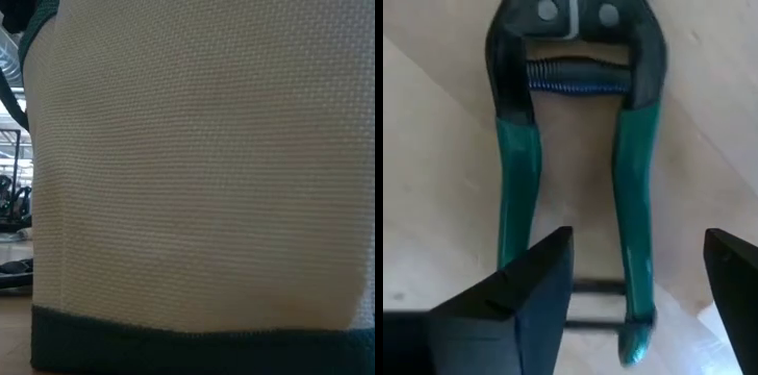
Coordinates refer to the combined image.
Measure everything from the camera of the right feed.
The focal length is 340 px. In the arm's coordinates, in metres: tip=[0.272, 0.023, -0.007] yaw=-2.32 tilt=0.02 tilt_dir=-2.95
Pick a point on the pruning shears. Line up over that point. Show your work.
Pruning shears: pixel (635, 167)
Spot straight below the gripper: (644, 242)
Error right in the image ≈ -0.005 m
Error up in the image ≈ 0.026 m
Image right, in the arm's axes = (cos(yaw), sin(yaw)) = (cos(-2.32), sin(-2.32)) = (-0.681, -0.732)
Image up, in the arm's axes = (-sin(yaw), cos(yaw)) = (0.732, -0.681)
Move = error right * image right + error up * image up = -0.005 * (-0.681, -0.732) + 0.026 * (0.732, -0.681) = (0.022, -0.014) m
New position = tip + move = (0.272, 0.023) + (0.022, -0.014) = (0.294, 0.009) m
Distance to move = sqrt(0.022^2 + (-0.014)^2) = 0.026 m
Lined up to begin with (within 0.02 m)? 0.026 >= 0.02, so no
